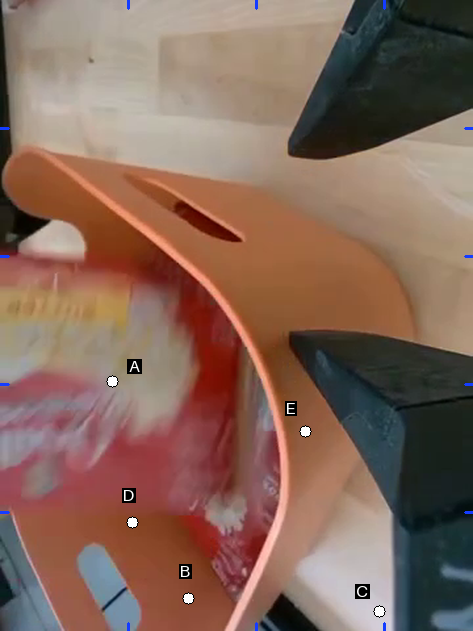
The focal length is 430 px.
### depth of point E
0.111 m

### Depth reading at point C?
0.251 m

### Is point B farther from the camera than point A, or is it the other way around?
point B

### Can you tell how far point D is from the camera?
0.324 m

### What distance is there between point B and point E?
0.242 m

